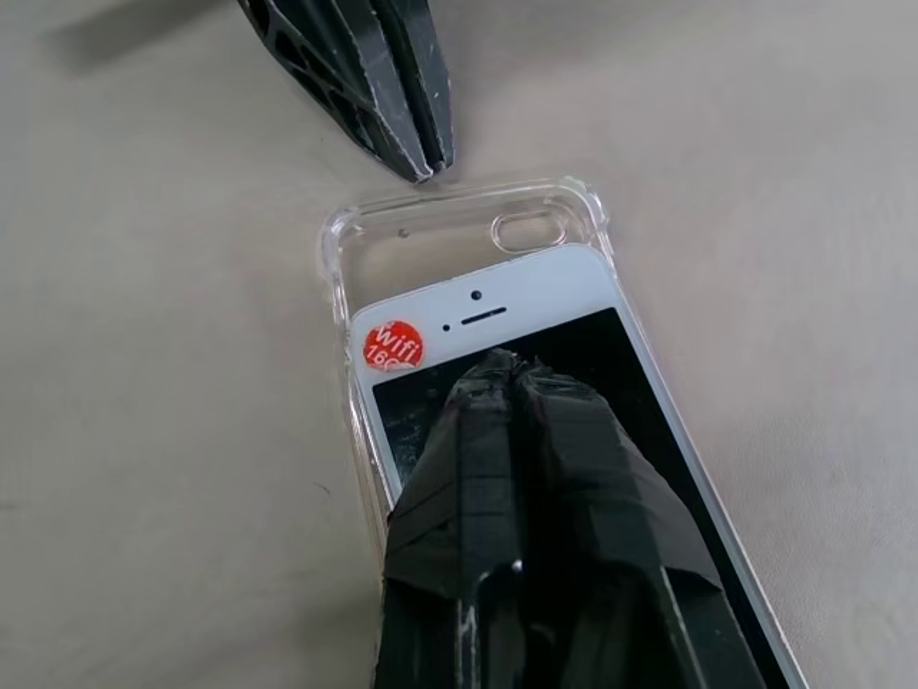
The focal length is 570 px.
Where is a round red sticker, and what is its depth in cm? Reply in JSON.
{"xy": [393, 348], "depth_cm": 10.8}
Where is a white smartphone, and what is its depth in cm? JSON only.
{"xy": [540, 294], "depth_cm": 11.2}
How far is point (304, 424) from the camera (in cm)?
10.7
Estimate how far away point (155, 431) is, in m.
0.104
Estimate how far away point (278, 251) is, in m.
0.114
